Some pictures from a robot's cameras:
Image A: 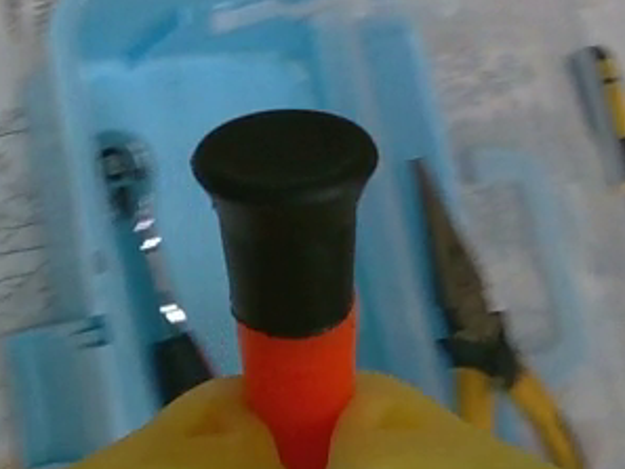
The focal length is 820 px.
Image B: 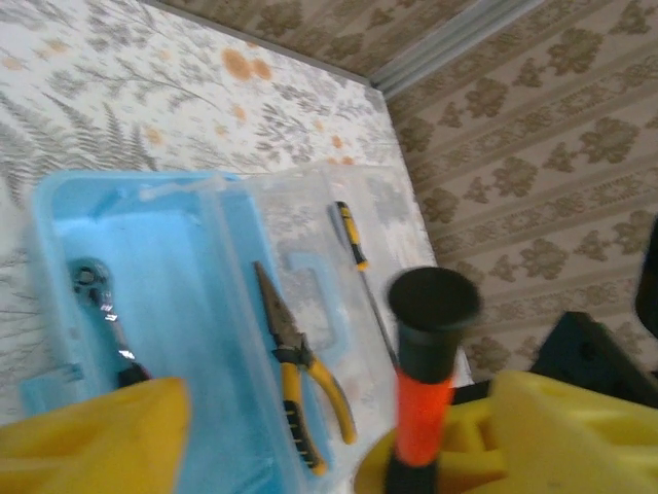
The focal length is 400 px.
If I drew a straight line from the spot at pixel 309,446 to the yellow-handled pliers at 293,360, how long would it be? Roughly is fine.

6 centimetres.

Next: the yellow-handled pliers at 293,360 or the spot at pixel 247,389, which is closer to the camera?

The yellow-handled pliers at 293,360.

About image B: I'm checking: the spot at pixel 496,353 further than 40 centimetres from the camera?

Yes.

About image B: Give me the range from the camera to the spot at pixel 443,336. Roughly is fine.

6 centimetres.

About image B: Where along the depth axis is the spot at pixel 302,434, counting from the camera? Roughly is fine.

29 centimetres.

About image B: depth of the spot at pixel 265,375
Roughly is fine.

27 centimetres.

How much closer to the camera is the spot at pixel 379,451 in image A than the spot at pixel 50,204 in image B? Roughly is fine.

15 centimetres.

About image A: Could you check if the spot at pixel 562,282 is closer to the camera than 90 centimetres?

Yes.

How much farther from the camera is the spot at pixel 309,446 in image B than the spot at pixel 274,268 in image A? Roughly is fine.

22 centimetres.

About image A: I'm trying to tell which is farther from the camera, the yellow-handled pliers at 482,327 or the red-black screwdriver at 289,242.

The yellow-handled pliers.

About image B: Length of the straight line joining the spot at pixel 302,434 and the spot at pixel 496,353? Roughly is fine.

52 centimetres.

